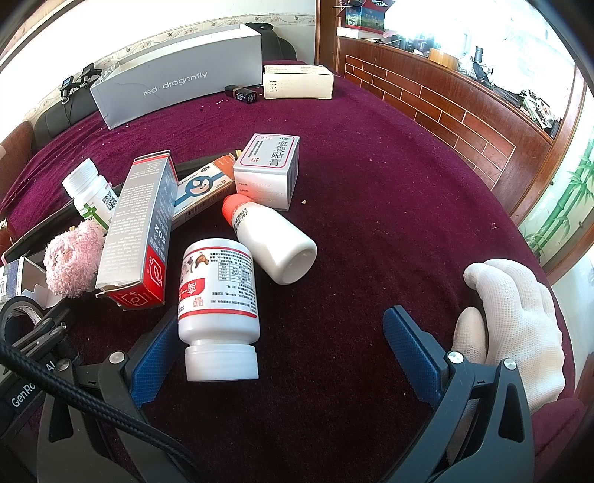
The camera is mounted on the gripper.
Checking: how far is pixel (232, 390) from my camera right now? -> 8.9 cm.
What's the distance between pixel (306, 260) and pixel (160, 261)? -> 7.2 cm.
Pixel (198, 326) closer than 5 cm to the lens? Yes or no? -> No.
